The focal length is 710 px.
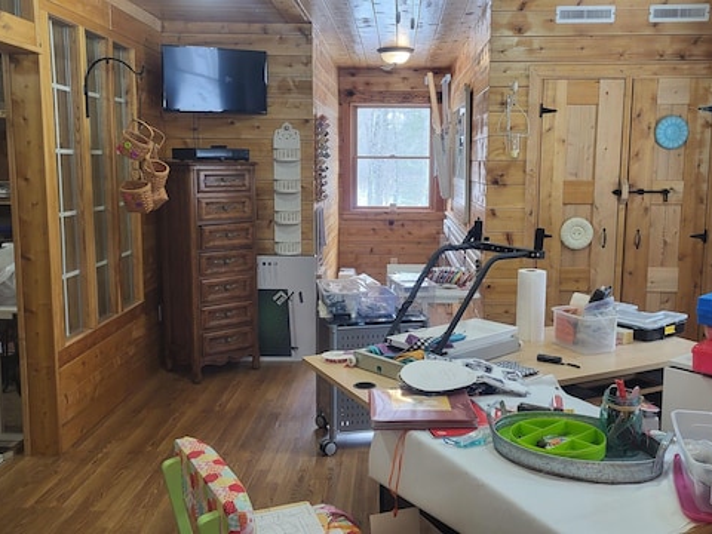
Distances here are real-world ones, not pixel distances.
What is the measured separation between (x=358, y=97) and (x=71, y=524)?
6.40 meters

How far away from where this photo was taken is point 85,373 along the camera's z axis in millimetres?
3820

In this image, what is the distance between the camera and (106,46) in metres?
4.13

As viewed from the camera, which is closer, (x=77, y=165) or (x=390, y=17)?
(x=77, y=165)

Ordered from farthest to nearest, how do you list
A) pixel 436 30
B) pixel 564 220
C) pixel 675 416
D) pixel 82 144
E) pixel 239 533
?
pixel 436 30, pixel 564 220, pixel 82 144, pixel 675 416, pixel 239 533

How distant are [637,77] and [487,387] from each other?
3.02 metres

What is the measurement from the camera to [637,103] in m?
4.38

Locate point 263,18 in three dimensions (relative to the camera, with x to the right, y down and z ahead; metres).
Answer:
(-0.64, -1.72, 4.94)

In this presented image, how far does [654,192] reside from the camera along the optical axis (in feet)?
14.6

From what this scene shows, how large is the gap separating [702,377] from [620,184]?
2420mm

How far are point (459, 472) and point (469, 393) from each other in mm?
485

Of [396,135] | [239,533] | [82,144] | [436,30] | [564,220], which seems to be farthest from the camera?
[396,135]

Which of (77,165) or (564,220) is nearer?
(77,165)

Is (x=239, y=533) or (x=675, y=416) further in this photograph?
(x=675, y=416)

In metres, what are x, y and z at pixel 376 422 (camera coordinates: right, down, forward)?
(0.05, 0.41, 1.89)

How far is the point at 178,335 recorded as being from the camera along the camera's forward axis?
487 cm

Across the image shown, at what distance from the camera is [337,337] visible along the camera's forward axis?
3.56 meters

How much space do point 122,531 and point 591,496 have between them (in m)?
2.05

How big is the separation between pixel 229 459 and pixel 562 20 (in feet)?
10.6

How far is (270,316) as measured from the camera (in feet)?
17.3

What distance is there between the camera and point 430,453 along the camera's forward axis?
176 cm

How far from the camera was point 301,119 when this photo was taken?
5.14 m

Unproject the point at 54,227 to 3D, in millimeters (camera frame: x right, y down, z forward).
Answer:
(-1453, -189, 3451)
